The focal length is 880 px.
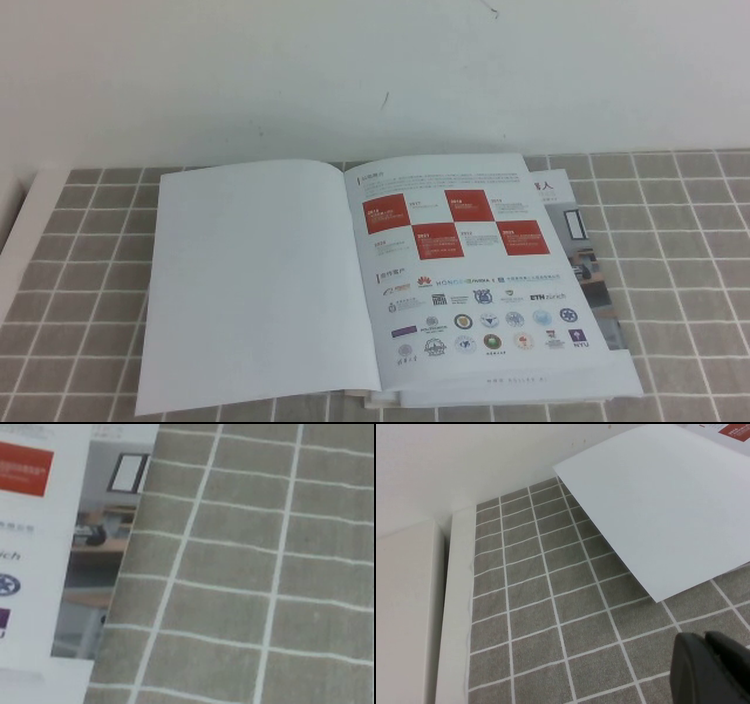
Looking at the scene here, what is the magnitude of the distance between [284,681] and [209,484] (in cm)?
16.3

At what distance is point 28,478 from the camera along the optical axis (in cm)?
47.5

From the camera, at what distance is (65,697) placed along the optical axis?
1.167 feet

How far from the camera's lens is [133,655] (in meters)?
0.387

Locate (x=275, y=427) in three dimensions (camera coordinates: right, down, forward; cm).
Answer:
(5.7, -8.7, 57.8)

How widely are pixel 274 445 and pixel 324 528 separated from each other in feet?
0.300

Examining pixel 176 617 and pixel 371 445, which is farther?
pixel 371 445

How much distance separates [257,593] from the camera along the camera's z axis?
1.423 feet

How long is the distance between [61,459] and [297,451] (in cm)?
14.9

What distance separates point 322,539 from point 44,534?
14.8 centimetres

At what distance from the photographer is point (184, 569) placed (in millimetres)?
443

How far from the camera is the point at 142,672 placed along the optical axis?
37.9 centimetres

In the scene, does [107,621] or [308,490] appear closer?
[107,621]

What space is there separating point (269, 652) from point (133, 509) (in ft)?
0.393

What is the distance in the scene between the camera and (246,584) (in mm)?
439

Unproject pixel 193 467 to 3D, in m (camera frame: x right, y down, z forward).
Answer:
(0.004, -0.056, 0.527)

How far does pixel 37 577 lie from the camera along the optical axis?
41.0 centimetres

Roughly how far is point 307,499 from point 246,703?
17.8 centimetres

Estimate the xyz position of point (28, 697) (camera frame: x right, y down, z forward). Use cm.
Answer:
(-6.3, 5.3, 35.1)

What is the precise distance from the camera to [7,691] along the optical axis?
0.351 metres

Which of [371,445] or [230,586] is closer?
[230,586]
